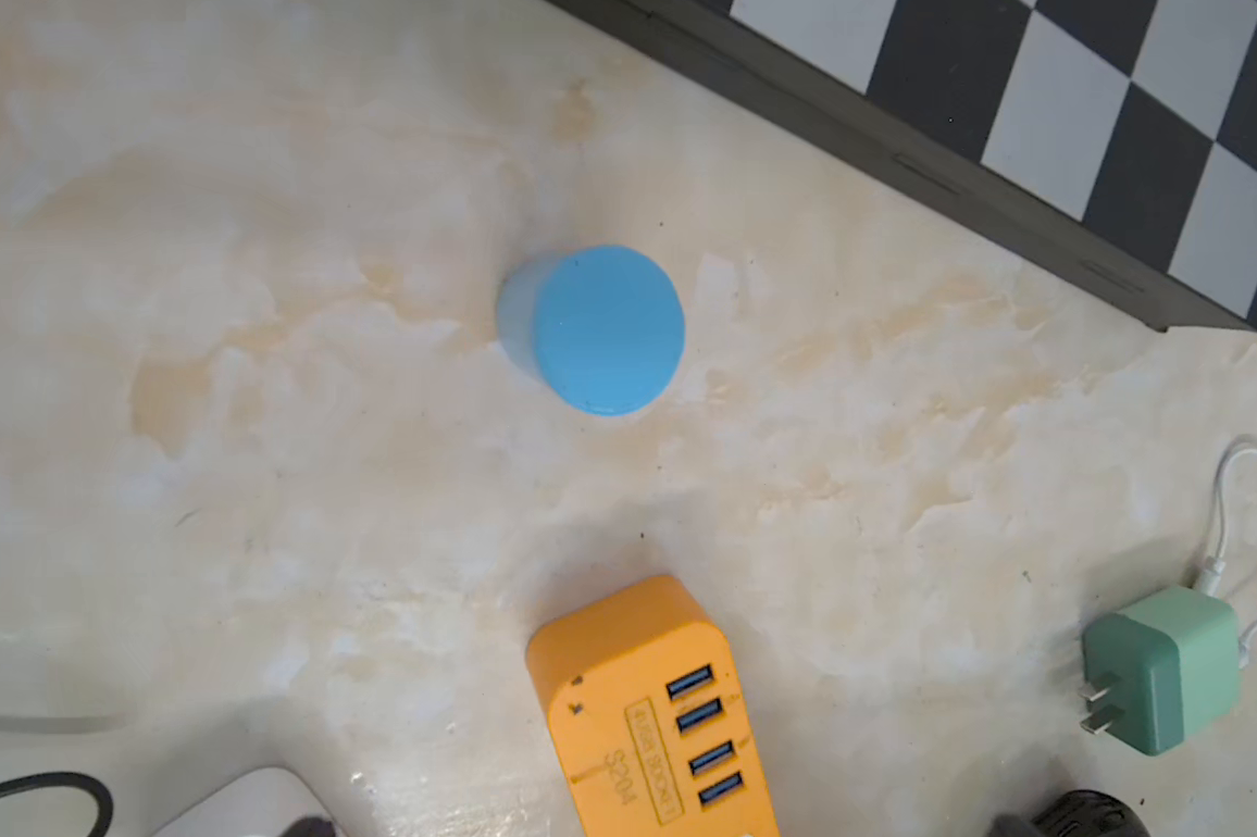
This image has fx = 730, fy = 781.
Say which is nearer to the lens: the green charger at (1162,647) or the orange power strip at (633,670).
The orange power strip, by the look of it.
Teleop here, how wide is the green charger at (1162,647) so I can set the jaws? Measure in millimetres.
Somewhere near 52 mm.
